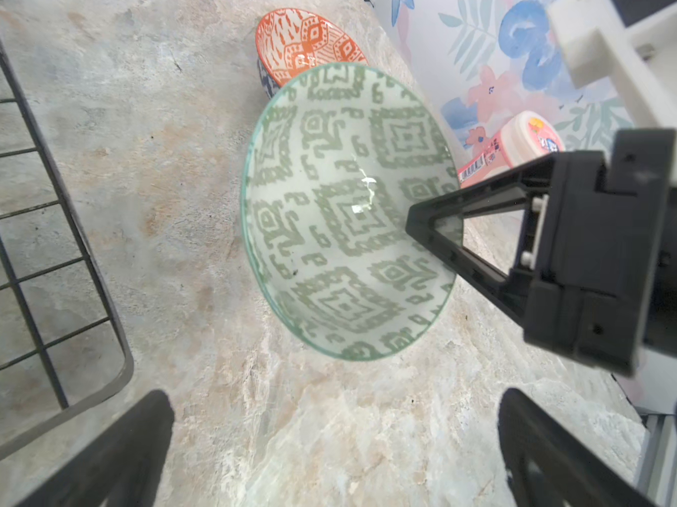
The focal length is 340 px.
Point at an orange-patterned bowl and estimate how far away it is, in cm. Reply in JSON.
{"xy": [304, 41], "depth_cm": 34.5}
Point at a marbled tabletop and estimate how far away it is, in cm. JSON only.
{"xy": [152, 114], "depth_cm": 27.4}
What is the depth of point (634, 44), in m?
0.126
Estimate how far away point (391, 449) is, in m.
0.251
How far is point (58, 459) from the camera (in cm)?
17.2
